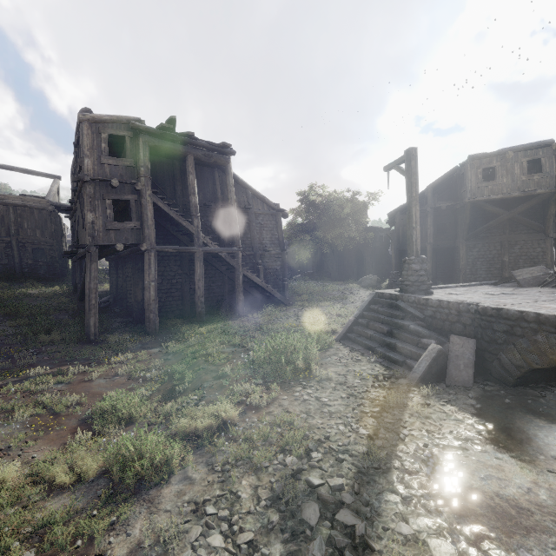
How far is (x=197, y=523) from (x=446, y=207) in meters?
25.2

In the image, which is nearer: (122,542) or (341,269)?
(122,542)

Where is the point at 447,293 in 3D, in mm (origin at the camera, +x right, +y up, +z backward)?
(5475, -490, -8961)

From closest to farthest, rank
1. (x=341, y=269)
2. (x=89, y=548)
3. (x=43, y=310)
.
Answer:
(x=89, y=548)
(x=43, y=310)
(x=341, y=269)

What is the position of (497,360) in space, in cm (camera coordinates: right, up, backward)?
(459, -172, -581)

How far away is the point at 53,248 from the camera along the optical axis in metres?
21.5

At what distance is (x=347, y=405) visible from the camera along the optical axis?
529 centimetres

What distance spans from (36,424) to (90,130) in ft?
36.9

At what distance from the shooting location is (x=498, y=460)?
12.1 feet

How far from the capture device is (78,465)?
4.11 metres

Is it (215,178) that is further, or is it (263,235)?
(263,235)

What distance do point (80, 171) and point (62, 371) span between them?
902 centimetres

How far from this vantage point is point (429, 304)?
7.54 meters

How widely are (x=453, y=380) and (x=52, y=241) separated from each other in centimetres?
2664

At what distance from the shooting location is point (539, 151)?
17578 mm

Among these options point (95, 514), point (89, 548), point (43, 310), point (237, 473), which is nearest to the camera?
point (89, 548)

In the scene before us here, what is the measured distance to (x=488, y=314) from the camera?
595cm

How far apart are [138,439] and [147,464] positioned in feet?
1.71

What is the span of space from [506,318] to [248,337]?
7727 millimetres

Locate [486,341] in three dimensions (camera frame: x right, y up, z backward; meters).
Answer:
(4.52, -1.39, -6.04)

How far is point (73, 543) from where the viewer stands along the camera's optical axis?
9.39 feet

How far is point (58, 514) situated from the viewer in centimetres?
310
